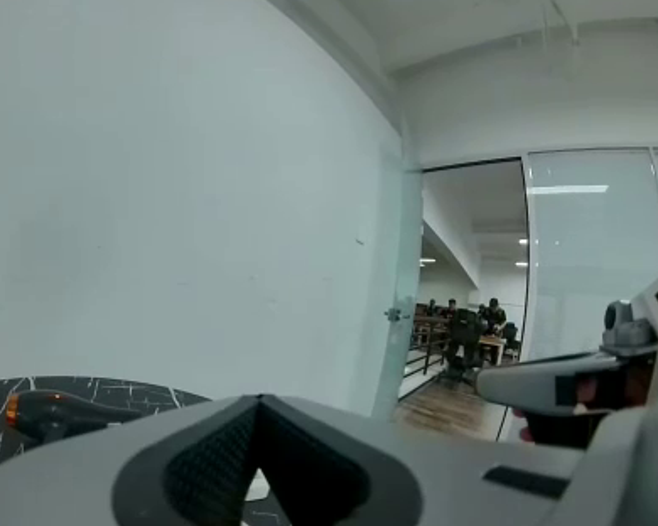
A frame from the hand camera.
Prompt: Where along the depth axis is the spot at x=70, y=368, counting from the camera in millimetres?
Response: 401 millimetres

Prompt: Where along the depth axis is the spot at x=306, y=359, counting from the camera in millimetres?
Response: 1219 millimetres

Prompt: Where along the depth axis is the dryer at pixel x=58, y=415, counting from the camera in millimetres?
Response: 195 millimetres

Prompt: Where along the depth axis is the spot at x=436, y=292, counting from the camera in millimetres?
Response: 4695 millimetres

Prompt: Where along the depth axis is the spot at x=476, y=321, counting from the camera in millimetres?
Response: 3909 millimetres

